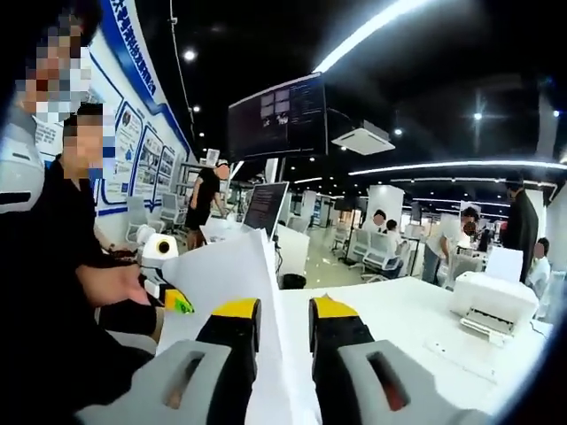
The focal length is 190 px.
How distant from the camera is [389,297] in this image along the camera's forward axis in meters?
0.632

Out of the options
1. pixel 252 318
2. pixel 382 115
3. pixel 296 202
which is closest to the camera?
pixel 252 318

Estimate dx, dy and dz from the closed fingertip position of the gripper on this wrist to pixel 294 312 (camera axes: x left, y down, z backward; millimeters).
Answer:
(-17, 224, -351)

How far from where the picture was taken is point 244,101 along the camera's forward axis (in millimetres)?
836

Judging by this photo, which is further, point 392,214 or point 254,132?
point 392,214

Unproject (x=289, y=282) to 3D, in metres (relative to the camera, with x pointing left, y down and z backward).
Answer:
(-0.052, 0.741, -1.972)

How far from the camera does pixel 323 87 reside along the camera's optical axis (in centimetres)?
58.9

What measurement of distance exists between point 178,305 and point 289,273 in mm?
2018

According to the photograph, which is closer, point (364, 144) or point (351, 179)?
point (364, 144)

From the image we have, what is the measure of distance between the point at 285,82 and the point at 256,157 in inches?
15.13

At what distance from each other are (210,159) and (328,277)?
154.06 inches

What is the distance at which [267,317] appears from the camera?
0.632 feet

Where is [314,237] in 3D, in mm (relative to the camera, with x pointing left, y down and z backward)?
(-842, 628, -5098)

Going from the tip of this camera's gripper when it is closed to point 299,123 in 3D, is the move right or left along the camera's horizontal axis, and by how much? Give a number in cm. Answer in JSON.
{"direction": "right", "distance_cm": 4.7}

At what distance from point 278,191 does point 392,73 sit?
231.6cm

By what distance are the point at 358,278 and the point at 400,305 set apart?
9.465ft

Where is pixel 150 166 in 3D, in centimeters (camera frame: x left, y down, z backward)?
(218.9, -80.1, -238.6)

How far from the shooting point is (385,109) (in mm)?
2305

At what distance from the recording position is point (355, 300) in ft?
1.948

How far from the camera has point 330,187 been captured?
17.188ft

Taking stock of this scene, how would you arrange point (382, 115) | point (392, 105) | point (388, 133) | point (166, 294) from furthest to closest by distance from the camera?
1. point (388, 133)
2. point (382, 115)
3. point (392, 105)
4. point (166, 294)

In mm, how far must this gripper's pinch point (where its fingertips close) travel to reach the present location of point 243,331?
68

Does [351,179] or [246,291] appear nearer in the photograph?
[246,291]

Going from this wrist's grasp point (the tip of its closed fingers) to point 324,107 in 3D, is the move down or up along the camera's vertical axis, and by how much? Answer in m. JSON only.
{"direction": "up", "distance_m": 0.463}

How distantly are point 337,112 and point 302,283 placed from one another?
271.2 cm

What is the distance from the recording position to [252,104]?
0.811 meters

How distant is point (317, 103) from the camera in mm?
616
